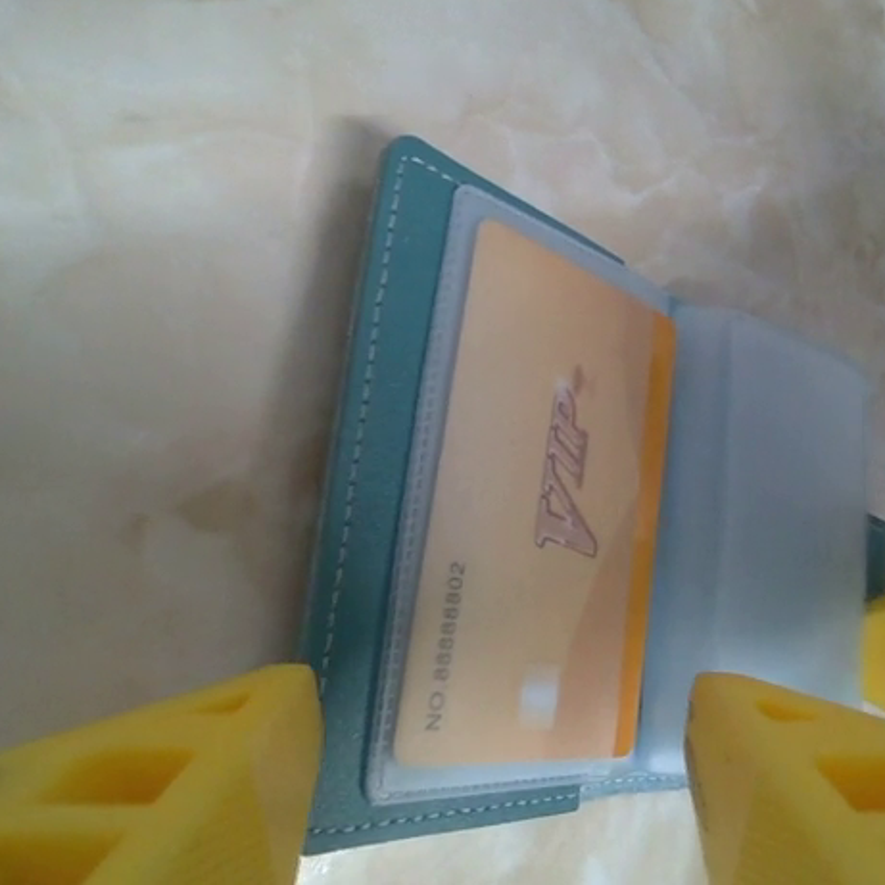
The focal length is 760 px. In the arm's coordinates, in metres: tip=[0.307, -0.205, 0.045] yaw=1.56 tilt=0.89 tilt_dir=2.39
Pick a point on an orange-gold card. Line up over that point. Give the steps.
Orange-gold card: at (538, 540)
Where the gripper would land: (413, 683)
Error right in the picture ≈ 0.024 m
Error up in the picture ≈ 0.020 m
Picture right, in the arm's axes = (cos(yaw), sin(yaw)) = (cos(1.56), sin(1.56)) = (0.011, 1.000)
Picture up, in the arm's axes = (-sin(yaw), cos(yaw)) = (-1.000, 0.011)
Move = error right × picture right + error up × picture up = 0.024 × (0.011, 1.000) + 0.020 × (-1.000, 0.011) = (-0.020, 0.024) m
Target = tip + move = (0.307, -0.205) + (-0.020, 0.024) = (0.287, -0.181) m
Length of the move = √((-0.020)² + 0.024²) = 0.031 m
Lined up before the move (within 0.02 m)? 0.031 ≥ 0.02, so no
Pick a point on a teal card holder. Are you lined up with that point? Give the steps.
Teal card holder: at (354, 540)
Where the gripper would land: (413, 683)
Error right in the picture ≈ -0.009 m
Error up in the picture ≈ 0.020 m
Picture right, in the arm's axes = (cos(yaw), sin(yaw)) = (cos(1.56), sin(1.56)) = (0.011, 1.000)
Picture up, in the arm's axes = (-sin(yaw), cos(yaw)) = (-1.000, 0.011)
Move = error right × picture right + error up × picture up = -0.009 × (0.011, 1.000) + 0.020 × (-1.000, 0.011) = (-0.020, -0.009) m
Target = tip + move = (0.307, -0.205) + (-0.020, -0.009) = (0.287, -0.214) m
Length of the move = √((-0.020)² + (-0.009)²) = 0.022 m
Lined up (within 0.02 m)? 0.022 ≥ 0.02, so no
